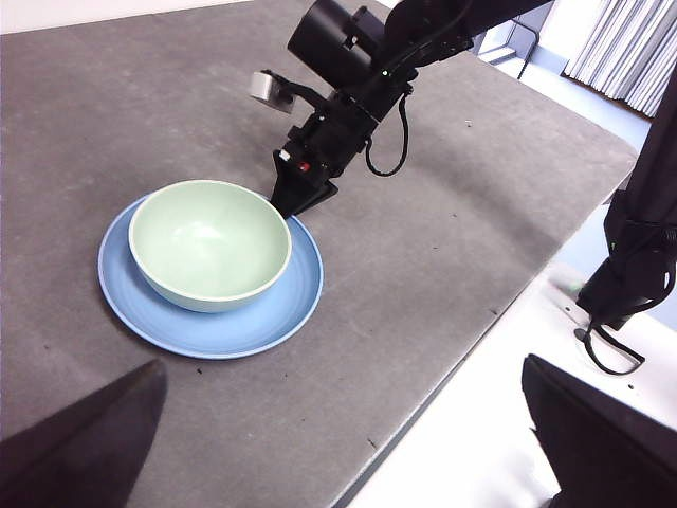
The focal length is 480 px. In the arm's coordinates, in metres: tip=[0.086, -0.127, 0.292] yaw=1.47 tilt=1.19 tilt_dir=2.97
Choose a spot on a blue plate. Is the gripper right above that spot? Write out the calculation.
Blue plate: at (266, 319)
Spot straight below the gripper: below the image
Gap right in the image ≈ -0.031 m
Gap up in the image ≈ 0.224 m
Image right, in the arm's axes = (cos(yaw), sin(yaw)) = (cos(1.47), sin(1.47)) = (0.101, 0.995)
Image up, in the arm's axes = (-sin(yaw), cos(yaw)) = (-0.995, 0.101)
Move = gap right × image right + gap up × image up = -0.031 × (0.101, 0.995) + 0.224 × (-0.995, 0.101) = (-0.226, -0.008) m
Target = tip + move = (0.086, -0.127) + (-0.226, -0.008) = (-0.140, -0.135) m
Length of the move = √((-0.226)² + (-0.008)²) = 0.226 m
Lined up (within 0.02 m)? 0.226 ≥ 0.02, so no
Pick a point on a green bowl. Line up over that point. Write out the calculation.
Green bowl: at (209, 238)
Spot straight below the gripper: below the image
Gap right in the image ≈ -0.099 m
Gap up in the image ≈ 0.307 m
Image right, in the arm's axes = (cos(yaw), sin(yaw)) = (cos(1.47), sin(1.47)) = (0.101, 0.995)
Image up, in the arm's axes = (-sin(yaw), cos(yaw)) = (-0.995, 0.101)
Move = gap right × image right + gap up × image up = -0.099 × (0.101, 0.995) + 0.307 × (-0.995, 0.101) = (-0.315, -0.067) m
Target = tip + move = (0.086, -0.127) + (-0.315, -0.067) = (-0.229, -0.194) m
Length of the move = √((-0.315)² + (-0.067)²) = 0.322 m
Lined up to begin with (within 0.02 m)? 0.322 ≥ 0.02, so no
